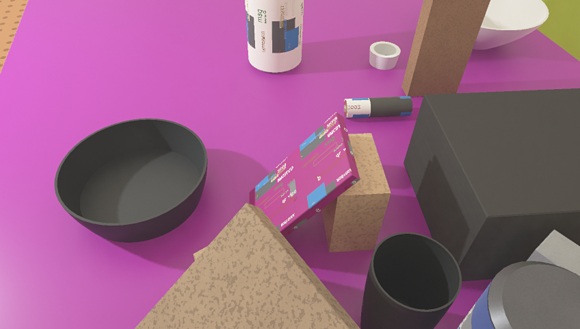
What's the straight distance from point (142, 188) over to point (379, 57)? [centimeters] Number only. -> 31.3
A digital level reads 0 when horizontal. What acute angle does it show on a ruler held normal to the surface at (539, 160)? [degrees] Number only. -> 90
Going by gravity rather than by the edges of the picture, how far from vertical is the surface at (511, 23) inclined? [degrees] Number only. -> 45
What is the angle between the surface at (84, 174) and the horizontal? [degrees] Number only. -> 73
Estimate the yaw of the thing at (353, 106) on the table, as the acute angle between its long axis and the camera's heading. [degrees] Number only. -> 84
